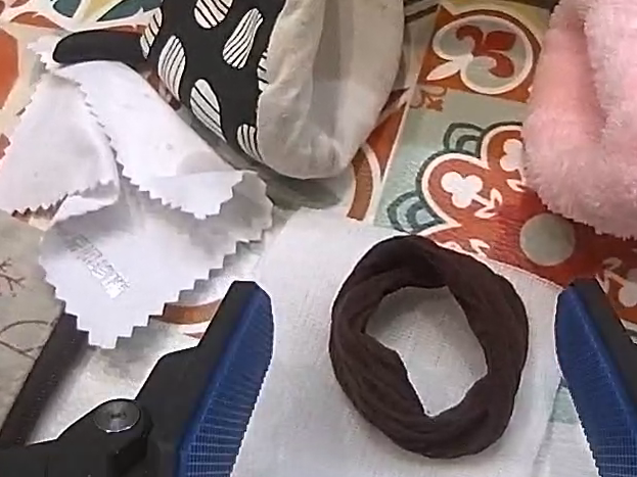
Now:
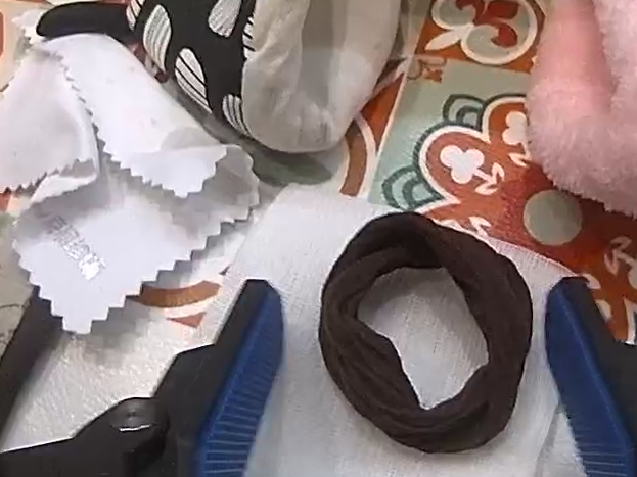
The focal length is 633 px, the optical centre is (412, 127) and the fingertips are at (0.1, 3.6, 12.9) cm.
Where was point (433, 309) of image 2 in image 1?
[436, 325]
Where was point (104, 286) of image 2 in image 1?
[128, 304]
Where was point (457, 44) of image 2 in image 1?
[457, 74]
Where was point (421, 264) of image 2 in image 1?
[425, 283]
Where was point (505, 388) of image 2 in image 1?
[503, 398]
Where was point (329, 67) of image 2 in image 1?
[337, 99]
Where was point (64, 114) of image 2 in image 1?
[84, 139]
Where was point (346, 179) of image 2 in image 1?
[352, 203]
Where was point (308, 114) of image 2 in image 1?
[318, 143]
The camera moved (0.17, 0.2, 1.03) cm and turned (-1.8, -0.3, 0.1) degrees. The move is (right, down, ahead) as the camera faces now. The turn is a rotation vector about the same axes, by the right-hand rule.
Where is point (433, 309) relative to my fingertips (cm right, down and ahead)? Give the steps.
Match in image 1: (436, 325)
Lens distortion: small
With the camera's turn undone = (436, 325) rotated by (1.8, 0.3, -0.1) degrees = (439, 303)
Parallax in x = 439 − 433 = 6 px, too small to triangulate
Estimated depth ≈ 13.5 cm
Right of the camera = (x − centre x) × depth ÷ focal length = (433 − 412) × 13.5 ÷ 633 = 0.4 cm
Down from the camera = (y − centre y) × depth ÷ focal length = (309 − 127) × 13.5 ÷ 633 = 3.9 cm
Offset = (right, down, depth) − fingertips = (0.4, 3.9, 13.5) − (0.1, 3.6, 12.9) = (0.3, 0.3, 0.6) cm
Between the fingers? yes
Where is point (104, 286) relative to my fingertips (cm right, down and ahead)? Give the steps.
Match in image 1: (128, 304)
Lens distortion: significant, but it mostly cancels in the depth
With the camera's turn undone = (128, 304) rotated by (1.8, 0.3, -0.1) degrees = (135, 283)
Parallax in x = 135 − 104 = 31 px
Pixels from centre = 135 − 412 = -277 px
Depth = (focal length × move right − pixels from centre × move ahead) ÷ parallax = (633 × 0.17 − (-277) × 1.03) ÷ 31 = (107.61 − (-285.31)) ÷ 31 = 392.92 ÷ 31 = 12.7 cm
Right of the camera ≈ -6.9 cm
Down from the camera ≈ 3.6 cm
Offset = (right, down, depth) − fingertips = (-6.9, 3.6, 12.7) − (0.1, 3.6, 12.9) = (-7.0, 0.0, -0.2) cm
Between the fingers? no
